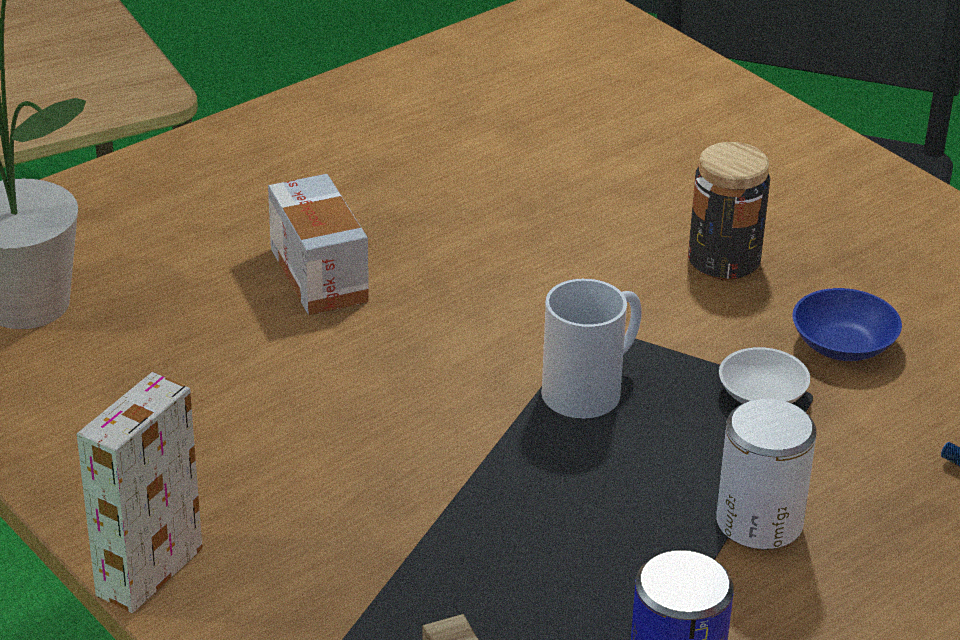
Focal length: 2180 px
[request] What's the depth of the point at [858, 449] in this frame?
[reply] 1.95 metres.
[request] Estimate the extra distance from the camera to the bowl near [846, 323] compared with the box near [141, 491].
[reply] 0.38 metres.
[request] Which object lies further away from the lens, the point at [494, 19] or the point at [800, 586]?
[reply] The point at [494, 19].
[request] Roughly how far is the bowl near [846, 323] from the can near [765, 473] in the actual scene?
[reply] 0.35 metres.
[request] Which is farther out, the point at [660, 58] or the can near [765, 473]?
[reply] The point at [660, 58].
